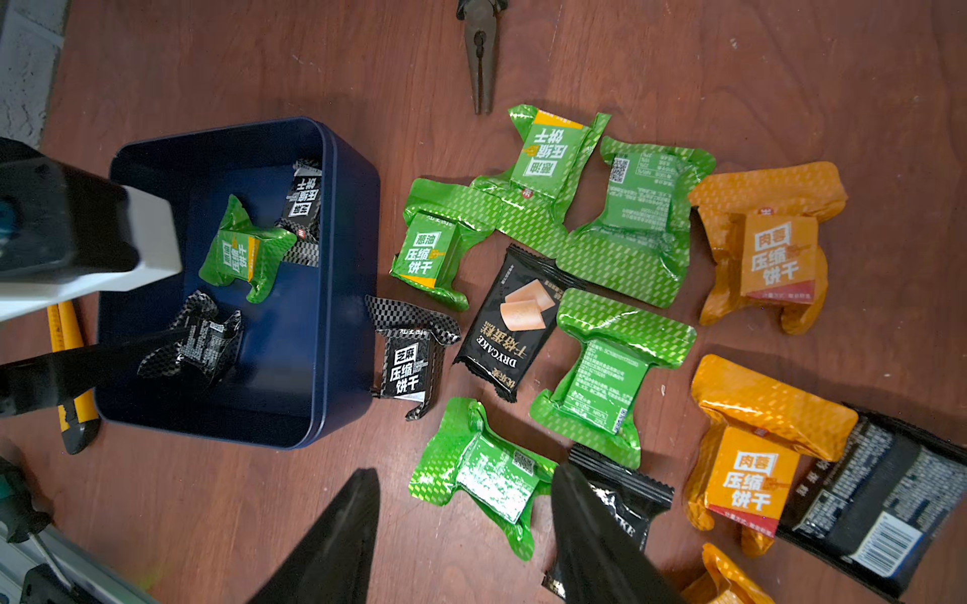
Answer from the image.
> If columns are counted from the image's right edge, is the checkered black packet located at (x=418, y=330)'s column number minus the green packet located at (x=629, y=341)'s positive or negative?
Positive
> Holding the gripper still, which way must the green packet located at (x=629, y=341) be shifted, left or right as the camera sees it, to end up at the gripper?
Left
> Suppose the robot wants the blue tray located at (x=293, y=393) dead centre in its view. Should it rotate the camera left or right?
Left
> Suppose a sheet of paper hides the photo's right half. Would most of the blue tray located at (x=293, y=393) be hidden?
No
